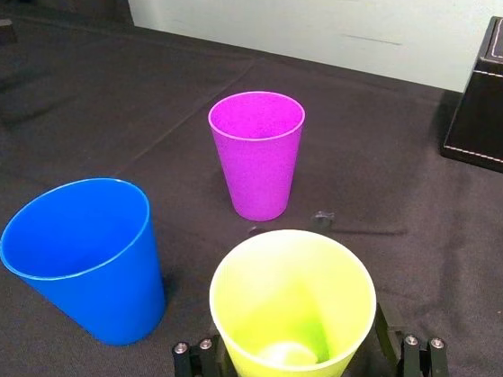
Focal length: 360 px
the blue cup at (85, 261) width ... 3.4 inches
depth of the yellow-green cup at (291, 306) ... 7.0 inches
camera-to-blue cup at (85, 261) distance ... 8.1 inches
